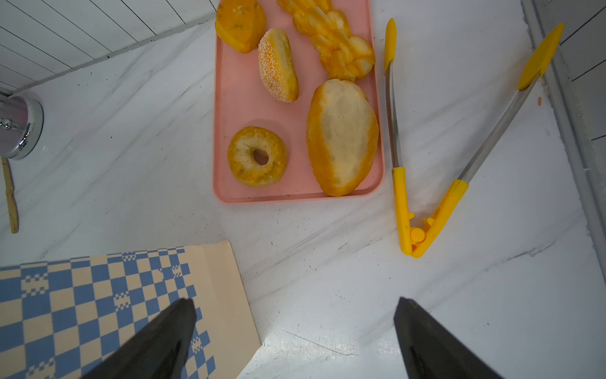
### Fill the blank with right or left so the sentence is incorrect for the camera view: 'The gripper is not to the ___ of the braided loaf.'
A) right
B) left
B

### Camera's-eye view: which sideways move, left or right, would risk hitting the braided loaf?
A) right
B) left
A

